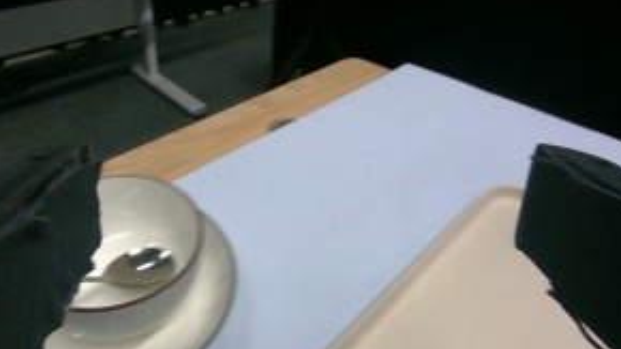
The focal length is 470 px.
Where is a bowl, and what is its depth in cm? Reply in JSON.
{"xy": [150, 215], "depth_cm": 32.8}
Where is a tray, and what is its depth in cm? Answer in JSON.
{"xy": [465, 337], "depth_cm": 31.8}
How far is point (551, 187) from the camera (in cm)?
8.7
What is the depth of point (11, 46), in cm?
156.7
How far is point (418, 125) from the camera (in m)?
0.56
